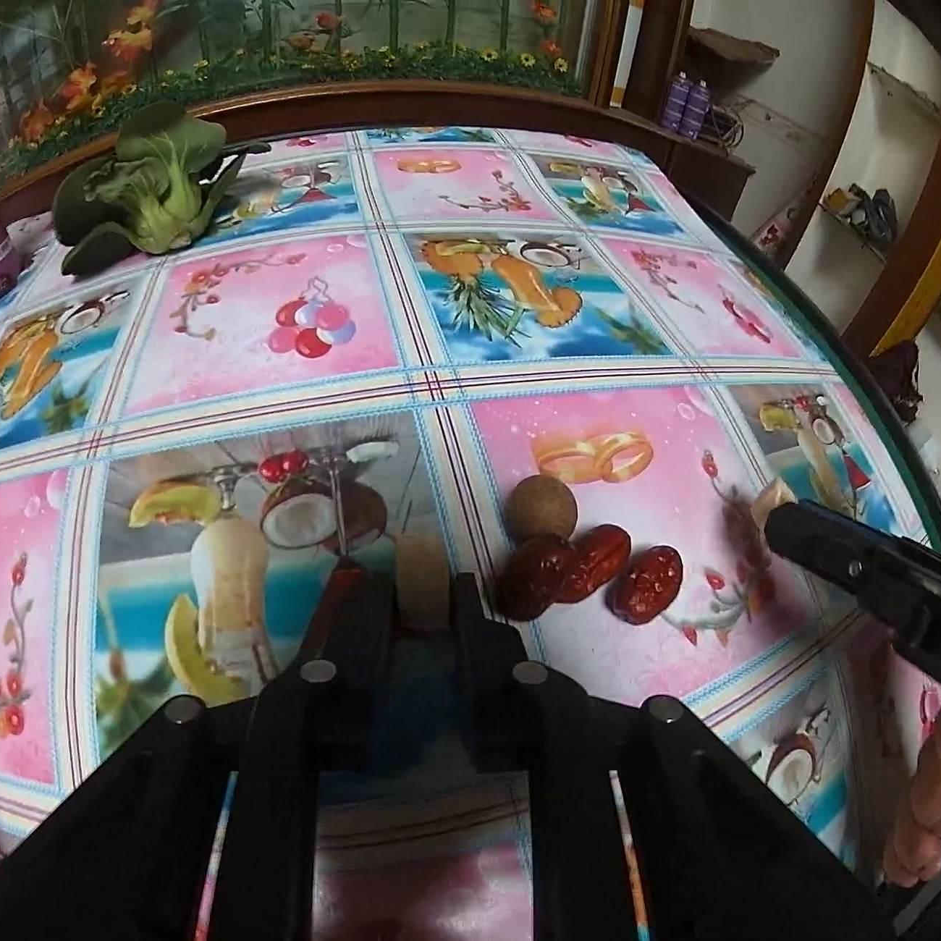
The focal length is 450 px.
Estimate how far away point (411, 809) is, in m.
0.09
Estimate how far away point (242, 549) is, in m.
0.13
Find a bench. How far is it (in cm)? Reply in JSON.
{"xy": [279, 347], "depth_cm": 17.7}
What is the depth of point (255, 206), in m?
0.26
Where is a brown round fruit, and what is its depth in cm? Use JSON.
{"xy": [541, 508], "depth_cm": 12.4}
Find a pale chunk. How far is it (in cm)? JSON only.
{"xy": [420, 579], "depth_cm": 10.9}
